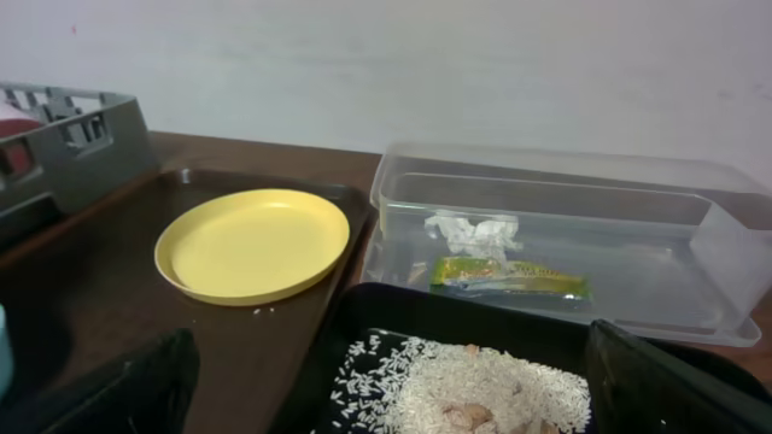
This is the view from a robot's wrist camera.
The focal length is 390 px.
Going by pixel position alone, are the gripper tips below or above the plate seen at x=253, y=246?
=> below
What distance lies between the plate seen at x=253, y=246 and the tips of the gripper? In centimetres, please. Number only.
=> 33.1
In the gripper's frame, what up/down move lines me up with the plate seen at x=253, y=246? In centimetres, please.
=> down: 12.4
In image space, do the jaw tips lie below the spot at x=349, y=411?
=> no
